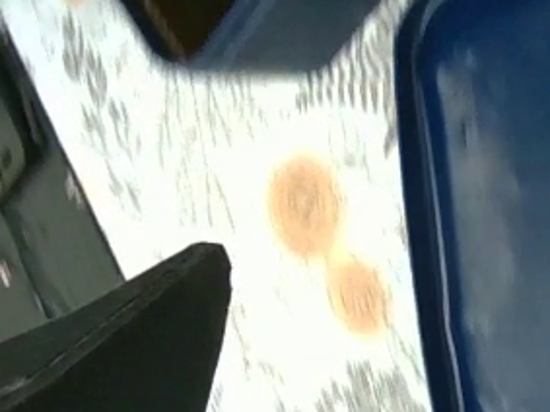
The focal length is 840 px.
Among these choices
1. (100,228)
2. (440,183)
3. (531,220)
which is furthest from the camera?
(100,228)

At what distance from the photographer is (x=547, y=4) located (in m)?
0.24

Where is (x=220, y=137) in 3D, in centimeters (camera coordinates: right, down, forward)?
(-2.0, -2.9, 35.4)

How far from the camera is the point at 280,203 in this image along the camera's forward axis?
335mm

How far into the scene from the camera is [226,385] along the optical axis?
0.37 m

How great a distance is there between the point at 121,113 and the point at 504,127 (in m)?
0.20

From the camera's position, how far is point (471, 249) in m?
0.27

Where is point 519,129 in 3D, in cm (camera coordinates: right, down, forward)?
(7.7, -2.4, 25.5)

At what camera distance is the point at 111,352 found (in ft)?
0.34

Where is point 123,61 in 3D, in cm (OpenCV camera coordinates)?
(-6.5, -6.5, 39.3)

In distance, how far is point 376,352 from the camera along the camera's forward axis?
309mm

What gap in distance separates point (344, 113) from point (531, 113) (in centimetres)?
7.7

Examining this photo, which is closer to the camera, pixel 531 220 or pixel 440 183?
pixel 531 220

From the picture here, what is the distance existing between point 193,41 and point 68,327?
19.0 centimetres

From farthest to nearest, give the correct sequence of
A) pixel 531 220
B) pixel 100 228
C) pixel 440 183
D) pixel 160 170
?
pixel 100 228
pixel 160 170
pixel 440 183
pixel 531 220

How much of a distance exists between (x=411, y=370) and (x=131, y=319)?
20.4cm

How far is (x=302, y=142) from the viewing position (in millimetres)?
322

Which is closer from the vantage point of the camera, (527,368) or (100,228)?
(527,368)

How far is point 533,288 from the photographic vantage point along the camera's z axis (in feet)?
0.84

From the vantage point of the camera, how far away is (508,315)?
0.872ft

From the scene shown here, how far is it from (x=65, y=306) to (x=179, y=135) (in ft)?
0.40

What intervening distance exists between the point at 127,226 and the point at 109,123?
1.88 inches

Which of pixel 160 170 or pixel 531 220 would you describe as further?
pixel 160 170
